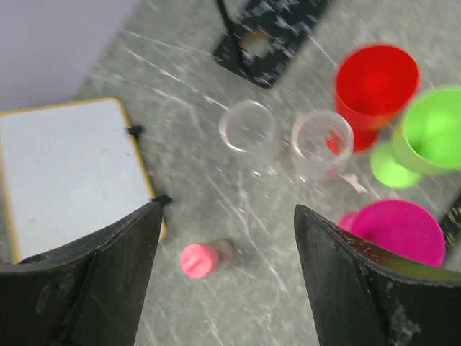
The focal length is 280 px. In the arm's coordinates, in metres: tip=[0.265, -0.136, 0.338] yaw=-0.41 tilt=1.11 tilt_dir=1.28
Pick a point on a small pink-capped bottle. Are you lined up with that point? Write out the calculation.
Small pink-capped bottle: at (200, 259)
Going straight down, the gripper lands at: (284, 229)
Error right in the picture: about -0.092 m
Error up in the picture: about -0.038 m
Picture right, in the arm's axes = (cos(yaw), sin(yaw)) = (cos(-0.41), sin(-0.41)) = (0.917, -0.399)
Picture up, in the arm's axes = (-sin(yaw), cos(yaw)) = (0.399, 0.917)
Move = error right * picture right + error up * picture up = -0.092 * (0.917, -0.399) + (-0.038) * (0.399, 0.917) = (-0.100, 0.002) m
Goal = tip + move = (0.265, -0.136) + (-0.100, 0.002) = (0.165, -0.134) m
Length of the move = sqrt((-0.100)^2 + 0.002^2) = 0.100 m
Lined up (within 0.02 m)? 0.100 >= 0.02, so no
